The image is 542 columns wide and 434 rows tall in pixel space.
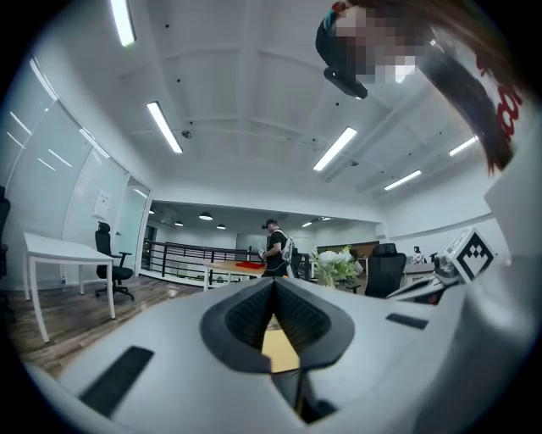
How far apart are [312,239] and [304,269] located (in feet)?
7.19

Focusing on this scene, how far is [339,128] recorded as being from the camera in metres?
2.31

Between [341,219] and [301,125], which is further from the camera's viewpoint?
[341,219]

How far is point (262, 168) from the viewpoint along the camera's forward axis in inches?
144.10

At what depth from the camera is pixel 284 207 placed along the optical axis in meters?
3.47

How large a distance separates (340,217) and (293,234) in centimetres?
212.0

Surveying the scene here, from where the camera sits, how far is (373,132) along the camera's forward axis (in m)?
2.04

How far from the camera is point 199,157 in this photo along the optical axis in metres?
3.27

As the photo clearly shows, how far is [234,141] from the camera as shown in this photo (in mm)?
2915

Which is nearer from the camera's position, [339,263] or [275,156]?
[339,263]

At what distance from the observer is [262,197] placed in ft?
11.20

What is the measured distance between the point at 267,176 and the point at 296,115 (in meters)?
1.79

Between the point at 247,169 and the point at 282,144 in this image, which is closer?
the point at 282,144

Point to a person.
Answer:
(274, 250)

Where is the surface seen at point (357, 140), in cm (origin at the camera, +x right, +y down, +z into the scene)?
(209.7, -186.6, 249.7)

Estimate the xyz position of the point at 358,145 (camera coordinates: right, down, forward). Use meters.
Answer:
(2.126, -1.750, 2.537)

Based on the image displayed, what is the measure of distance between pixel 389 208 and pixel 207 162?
6.88m

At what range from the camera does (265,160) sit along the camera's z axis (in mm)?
3649
